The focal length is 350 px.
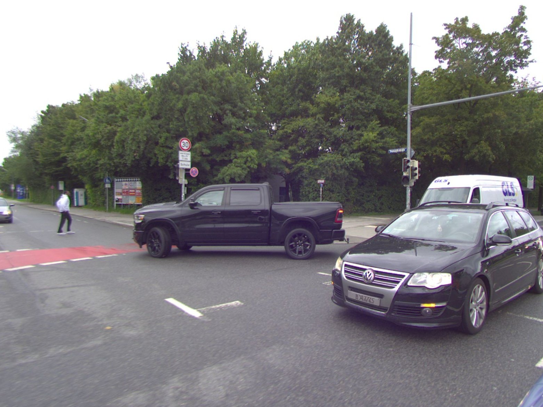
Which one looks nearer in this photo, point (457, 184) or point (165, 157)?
point (457, 184)

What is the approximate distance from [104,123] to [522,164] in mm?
37057

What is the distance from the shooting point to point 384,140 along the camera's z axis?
972 inches

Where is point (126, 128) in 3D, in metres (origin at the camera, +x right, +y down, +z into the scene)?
(-9.68, -4.83, 23.33)

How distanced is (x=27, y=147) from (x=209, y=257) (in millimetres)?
52928

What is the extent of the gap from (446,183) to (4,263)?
1393 cm

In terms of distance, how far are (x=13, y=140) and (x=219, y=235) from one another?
6524 cm

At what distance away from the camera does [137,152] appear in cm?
2249

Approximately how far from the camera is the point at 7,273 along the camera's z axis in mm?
7008

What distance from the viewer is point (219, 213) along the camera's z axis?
9065 millimetres

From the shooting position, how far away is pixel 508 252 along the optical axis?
439 cm

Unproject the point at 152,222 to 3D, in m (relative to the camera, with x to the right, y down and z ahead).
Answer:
(-3.20, 0.50, 9.39)

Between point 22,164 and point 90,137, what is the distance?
131 feet

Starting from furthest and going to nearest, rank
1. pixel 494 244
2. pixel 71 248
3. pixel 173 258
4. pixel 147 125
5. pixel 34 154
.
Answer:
pixel 34 154 → pixel 147 125 → pixel 71 248 → pixel 173 258 → pixel 494 244

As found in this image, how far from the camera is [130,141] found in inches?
886

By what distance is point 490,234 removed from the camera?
5084 millimetres

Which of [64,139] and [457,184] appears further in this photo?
[64,139]

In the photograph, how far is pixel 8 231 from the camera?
14.9 m

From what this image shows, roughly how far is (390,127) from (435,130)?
125 inches

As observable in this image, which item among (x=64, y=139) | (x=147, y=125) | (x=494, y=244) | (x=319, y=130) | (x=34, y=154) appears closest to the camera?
(x=494, y=244)

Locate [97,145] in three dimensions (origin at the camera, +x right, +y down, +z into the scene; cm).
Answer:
(-1377, -447, 2772)

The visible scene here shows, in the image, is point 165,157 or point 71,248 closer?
point 71,248

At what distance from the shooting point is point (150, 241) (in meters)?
9.22
